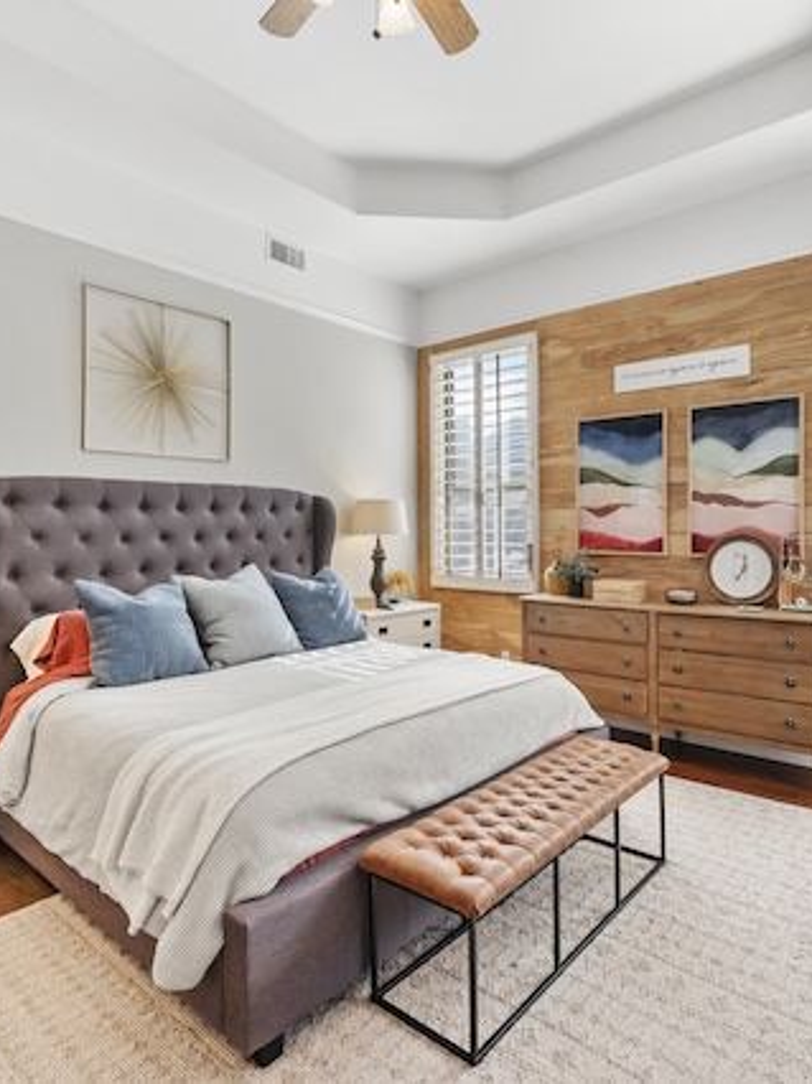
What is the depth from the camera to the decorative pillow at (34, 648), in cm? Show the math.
Opposite edges: (48, 614), (30, 679)
Real size across the line of sight ≈ 28.5 cm
Apparent size = √((48 - 30)² + (679 - 614)²) = 67 px
Focal length ≈ 710 px
Depth = focal length · real size / apparent size = 710 · 28.5 / 67 = 302.0 cm
